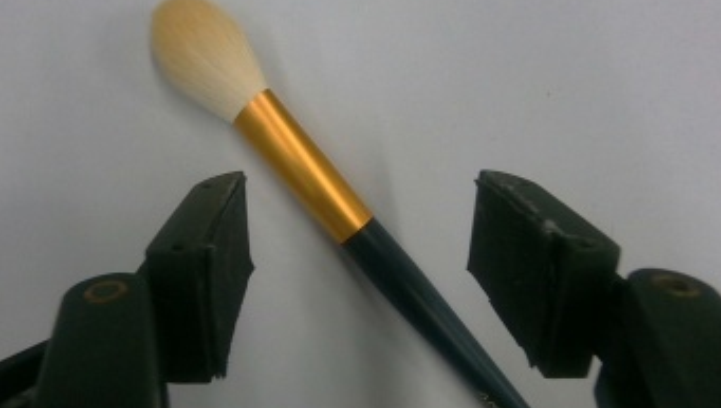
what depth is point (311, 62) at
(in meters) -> 0.142 metres
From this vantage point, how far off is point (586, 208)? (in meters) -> 0.157 metres
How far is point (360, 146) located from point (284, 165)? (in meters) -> 0.027 metres
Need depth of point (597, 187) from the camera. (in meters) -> 0.159 metres
